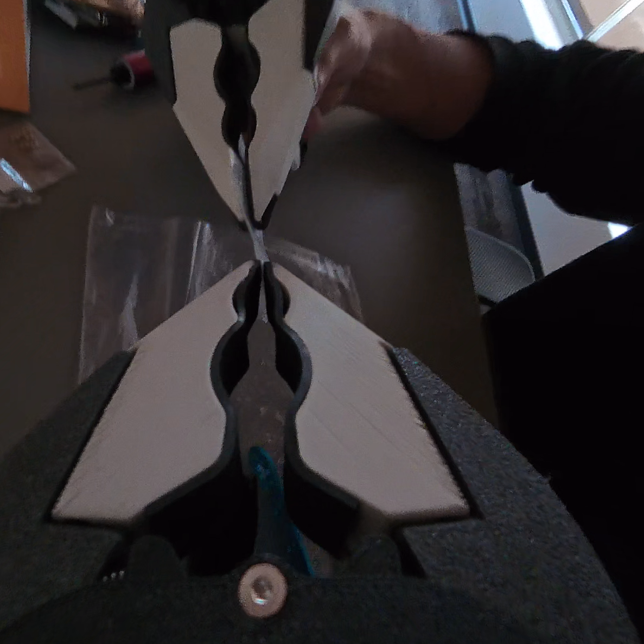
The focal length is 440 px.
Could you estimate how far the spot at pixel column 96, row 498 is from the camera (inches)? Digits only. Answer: 2.5
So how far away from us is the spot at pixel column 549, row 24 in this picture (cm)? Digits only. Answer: 230.7
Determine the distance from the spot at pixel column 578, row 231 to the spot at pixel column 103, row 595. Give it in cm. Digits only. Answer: 209.5
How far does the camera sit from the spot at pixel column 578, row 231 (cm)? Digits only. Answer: 184.5
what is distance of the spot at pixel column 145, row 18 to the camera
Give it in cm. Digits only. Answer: 18.9
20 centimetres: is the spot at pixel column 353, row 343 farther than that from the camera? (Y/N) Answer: N
